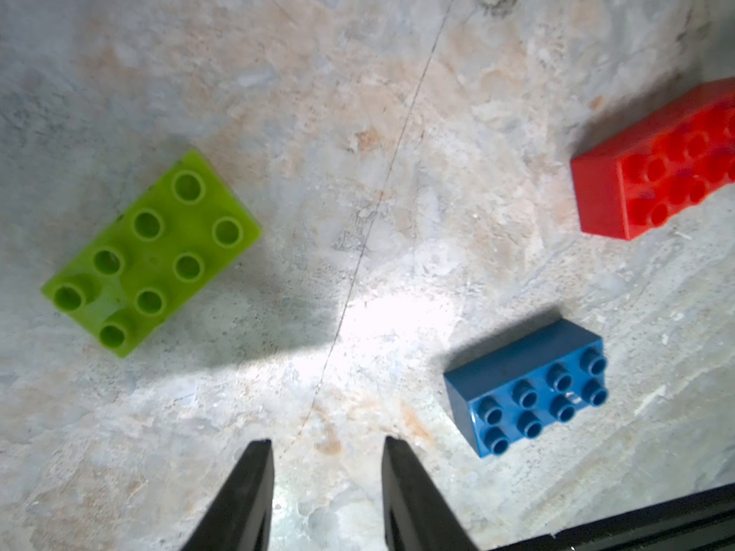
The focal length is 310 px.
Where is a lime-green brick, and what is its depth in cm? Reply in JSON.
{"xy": [186, 227], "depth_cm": 9.7}
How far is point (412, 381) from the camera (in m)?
0.14
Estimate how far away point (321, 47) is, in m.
0.10
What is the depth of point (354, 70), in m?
0.10
